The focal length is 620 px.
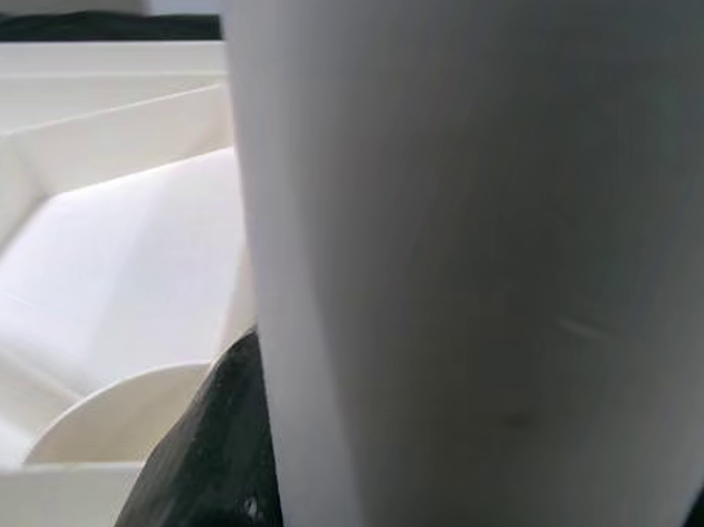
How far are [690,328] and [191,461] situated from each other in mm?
48

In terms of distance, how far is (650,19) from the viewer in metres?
0.04

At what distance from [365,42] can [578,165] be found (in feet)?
0.06

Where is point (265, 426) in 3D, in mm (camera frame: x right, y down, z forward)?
(-9, 16, 63)

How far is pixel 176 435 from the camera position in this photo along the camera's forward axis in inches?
2.66

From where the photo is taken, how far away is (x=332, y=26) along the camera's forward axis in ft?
0.16

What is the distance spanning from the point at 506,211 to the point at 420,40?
1.4 centimetres

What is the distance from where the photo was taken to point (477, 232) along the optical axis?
0.161ft

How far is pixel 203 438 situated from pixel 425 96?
1.58 inches

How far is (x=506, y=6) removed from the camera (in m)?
0.04

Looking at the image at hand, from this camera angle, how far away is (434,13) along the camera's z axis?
0.146 feet

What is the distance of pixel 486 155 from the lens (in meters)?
0.05

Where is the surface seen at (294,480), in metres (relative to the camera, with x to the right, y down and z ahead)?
(-0.005, 0.021, 0.060)

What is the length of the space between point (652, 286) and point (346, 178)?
2.7 centimetres

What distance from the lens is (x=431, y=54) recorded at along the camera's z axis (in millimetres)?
46

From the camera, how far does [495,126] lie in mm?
46

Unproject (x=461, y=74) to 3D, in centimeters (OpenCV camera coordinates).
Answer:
(0.8, -1.4, 4.5)
